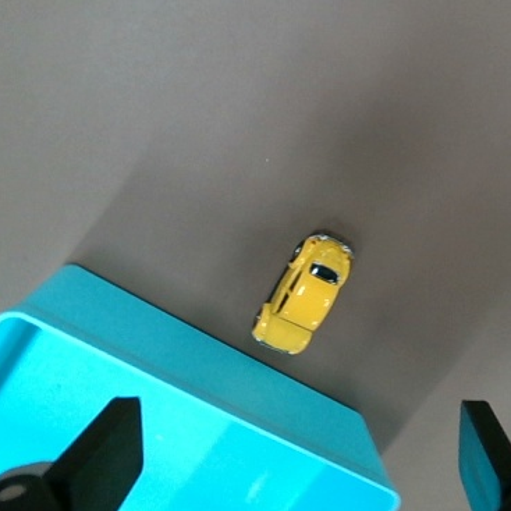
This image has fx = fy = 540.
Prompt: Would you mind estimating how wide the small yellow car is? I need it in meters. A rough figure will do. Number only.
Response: 0.05

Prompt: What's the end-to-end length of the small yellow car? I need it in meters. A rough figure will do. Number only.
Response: 0.11

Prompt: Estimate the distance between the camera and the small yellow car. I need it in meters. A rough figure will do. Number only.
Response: 0.43

